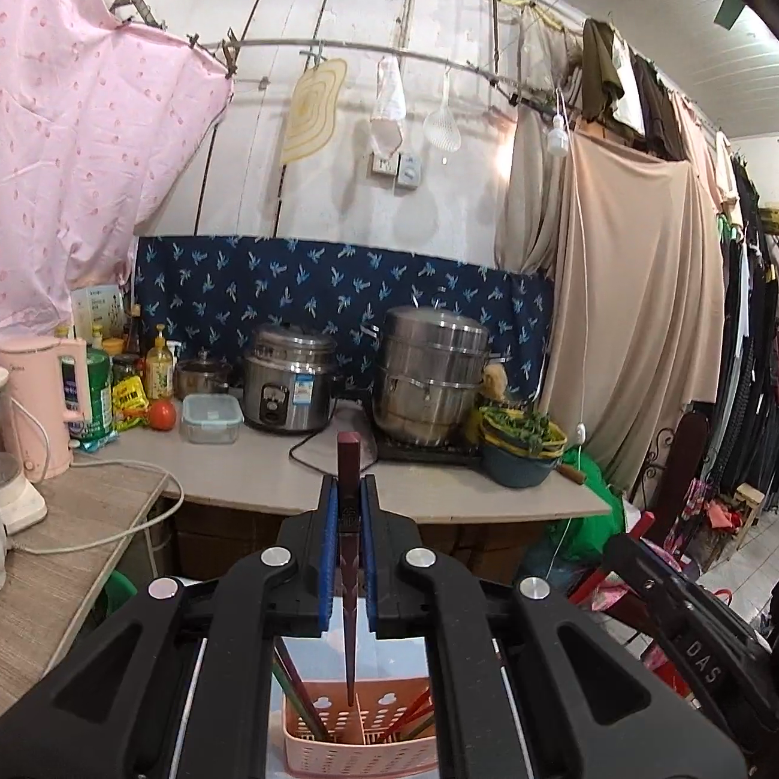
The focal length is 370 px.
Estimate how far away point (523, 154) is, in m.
1.048
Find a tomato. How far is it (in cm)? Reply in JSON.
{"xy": [162, 414], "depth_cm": 83.4}
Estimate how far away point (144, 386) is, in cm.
95.1
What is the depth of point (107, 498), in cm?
50.4
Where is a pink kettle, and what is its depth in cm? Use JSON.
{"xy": [42, 402], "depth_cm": 47.2}
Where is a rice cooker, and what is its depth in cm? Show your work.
Location: (288, 384)
Opposite edges: (283, 434), (293, 327)
Apparent size = sqrt((293 - 283)**2 + (434 - 327)**2) = 107 px
Actual size ~ 27.4 cm
Distance from the camera = focal length * actual size / apparent size = 370 * 27.4 / 107 = 94.7 cm
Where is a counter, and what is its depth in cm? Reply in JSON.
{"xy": [252, 474], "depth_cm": 74.4}
